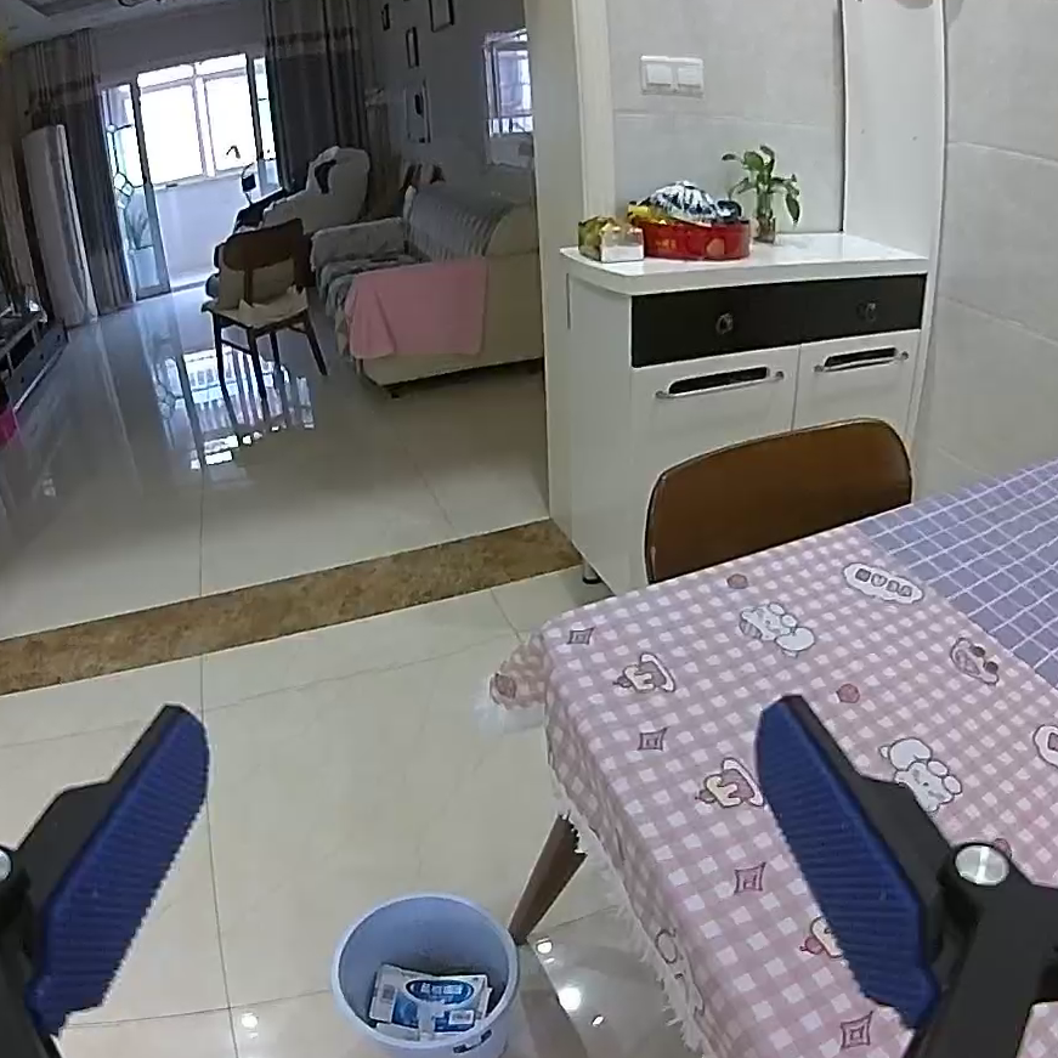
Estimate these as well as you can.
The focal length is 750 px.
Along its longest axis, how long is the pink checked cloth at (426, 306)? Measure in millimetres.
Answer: 590
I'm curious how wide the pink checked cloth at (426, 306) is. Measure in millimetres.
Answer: 389
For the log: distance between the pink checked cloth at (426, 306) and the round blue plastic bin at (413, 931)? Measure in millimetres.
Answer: 2555
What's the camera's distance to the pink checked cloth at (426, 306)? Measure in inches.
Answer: 120.6
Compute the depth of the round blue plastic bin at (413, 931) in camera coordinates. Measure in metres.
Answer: 0.970
